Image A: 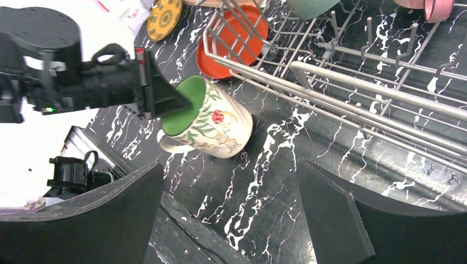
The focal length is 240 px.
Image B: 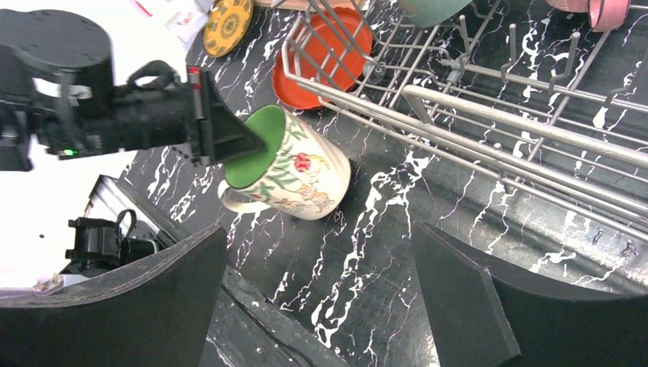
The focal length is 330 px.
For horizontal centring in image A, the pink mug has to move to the left.
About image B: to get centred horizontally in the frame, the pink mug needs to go left.
